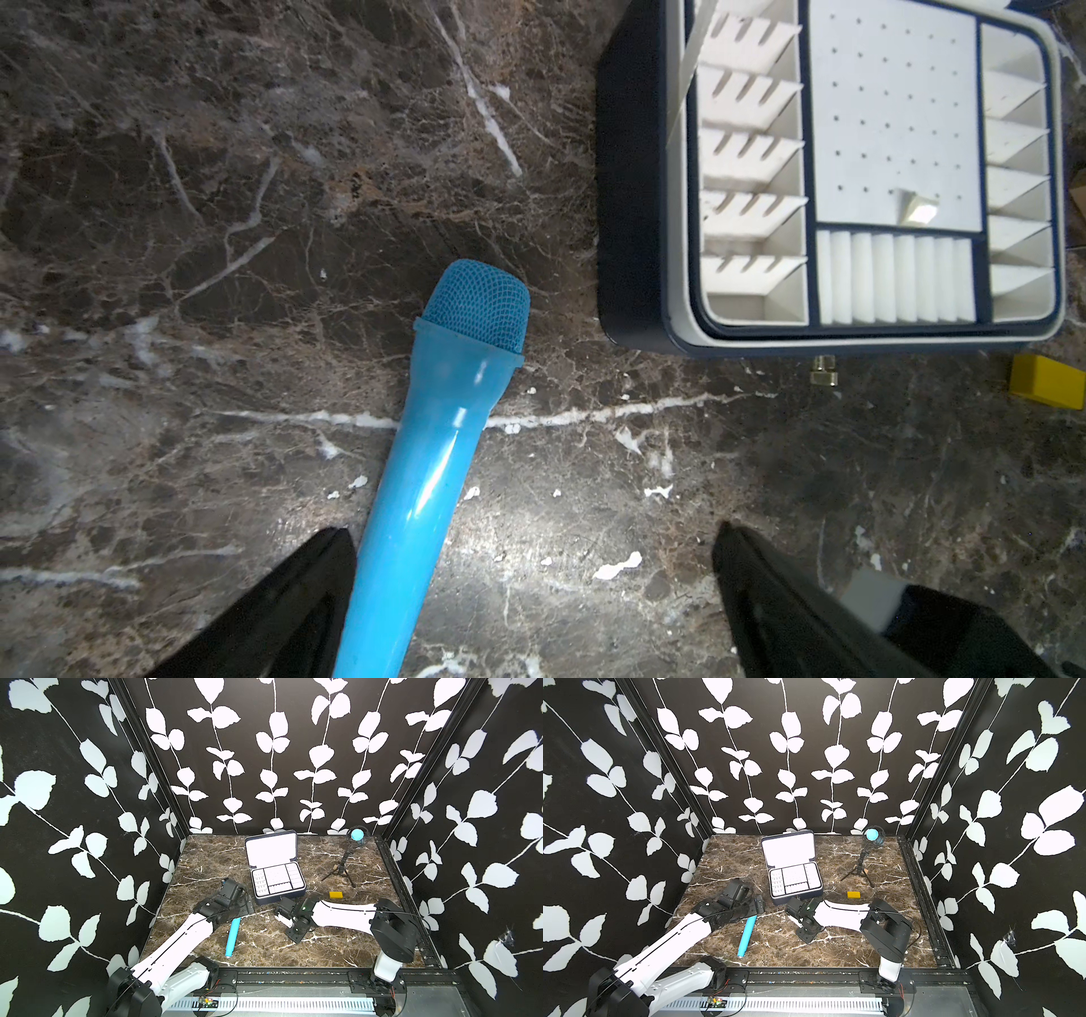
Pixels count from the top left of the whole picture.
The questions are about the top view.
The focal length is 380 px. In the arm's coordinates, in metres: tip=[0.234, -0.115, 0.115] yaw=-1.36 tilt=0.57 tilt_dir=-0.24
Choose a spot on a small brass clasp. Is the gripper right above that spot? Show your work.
Small brass clasp: pixel (823, 370)
Where the gripper would land: (479, 441)
Gap right in the picture: about 0.222 m
Gap up in the picture: about 0.031 m
Picture right, in the arm's axes = (cos(yaw), sin(yaw)) = (cos(-1.36), sin(-1.36)) = (0.209, -0.978)
Picture up, in the arm's axes = (-sin(yaw), cos(yaw)) = (0.978, 0.209)
Move = gap right * picture right + gap up * picture up = 0.222 * (0.209, -0.978) + 0.031 * (0.978, 0.209) = (0.077, -0.211) m
New position = tip + move = (0.234, -0.115) + (0.077, -0.211) = (0.311, -0.326) m
Distance to move = sqrt(0.077^2 + (-0.211)^2) = 0.225 m
Lined up (within 0.02 m)? 0.225 >= 0.02, so no
